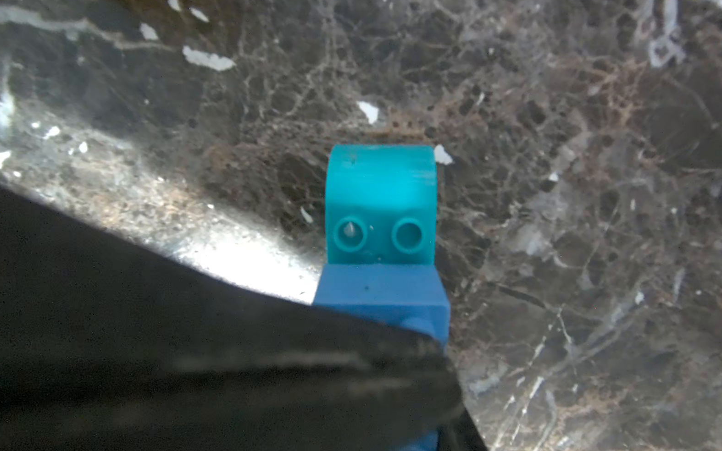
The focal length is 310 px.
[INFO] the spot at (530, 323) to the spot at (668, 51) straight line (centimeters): 9.4
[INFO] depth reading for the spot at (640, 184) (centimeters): 10.0
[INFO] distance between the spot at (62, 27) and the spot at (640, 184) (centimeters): 20.6
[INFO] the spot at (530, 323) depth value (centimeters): 10.9
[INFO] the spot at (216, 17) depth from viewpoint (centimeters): 10.6
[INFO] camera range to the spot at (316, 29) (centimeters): 10.4
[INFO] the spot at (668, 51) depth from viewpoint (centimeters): 9.4
